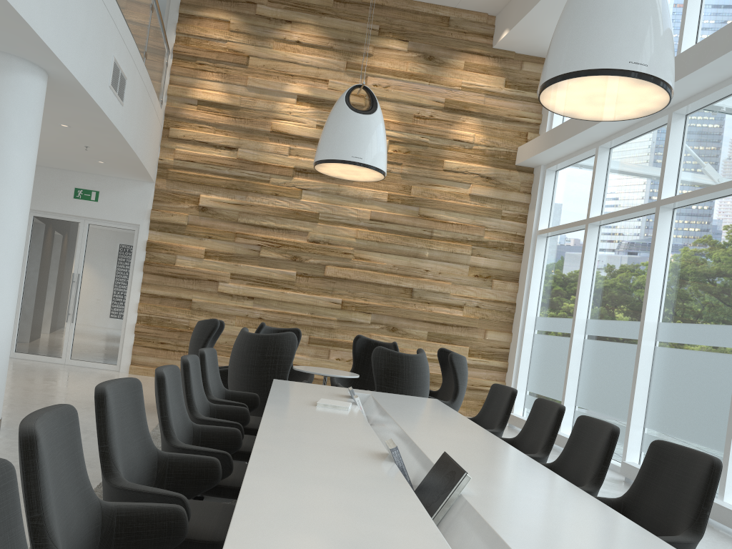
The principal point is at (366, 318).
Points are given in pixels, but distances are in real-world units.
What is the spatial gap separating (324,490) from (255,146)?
8829 mm

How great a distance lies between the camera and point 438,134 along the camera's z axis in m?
10.5

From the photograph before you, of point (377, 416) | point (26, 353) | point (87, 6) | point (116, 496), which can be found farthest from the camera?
point (26, 353)

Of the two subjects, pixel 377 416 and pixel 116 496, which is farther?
pixel 377 416

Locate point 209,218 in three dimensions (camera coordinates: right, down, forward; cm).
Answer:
(-253, -162, 1028)

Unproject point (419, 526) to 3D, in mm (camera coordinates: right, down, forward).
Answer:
(171, 668, 2034)

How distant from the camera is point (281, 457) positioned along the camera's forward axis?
271 centimetres

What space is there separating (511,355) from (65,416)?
9202 mm

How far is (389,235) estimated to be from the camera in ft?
34.3

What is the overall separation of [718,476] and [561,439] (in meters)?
5.69

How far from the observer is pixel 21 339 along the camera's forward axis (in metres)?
10.2

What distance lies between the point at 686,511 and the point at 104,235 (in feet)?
31.5

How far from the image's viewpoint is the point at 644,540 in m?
2.22

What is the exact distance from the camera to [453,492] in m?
2.53

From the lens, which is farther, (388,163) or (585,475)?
(388,163)

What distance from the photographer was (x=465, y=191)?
34.8 feet

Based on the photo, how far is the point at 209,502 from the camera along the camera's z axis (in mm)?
2893

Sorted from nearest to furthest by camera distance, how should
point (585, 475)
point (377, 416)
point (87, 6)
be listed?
point (585, 475), point (377, 416), point (87, 6)

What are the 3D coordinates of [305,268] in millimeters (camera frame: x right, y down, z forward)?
(-991, -820, 10398)

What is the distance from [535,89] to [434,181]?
232 cm

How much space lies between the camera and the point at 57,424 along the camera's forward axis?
194 centimetres

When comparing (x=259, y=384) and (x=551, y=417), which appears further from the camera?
(x=259, y=384)

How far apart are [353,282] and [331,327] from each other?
0.82 metres
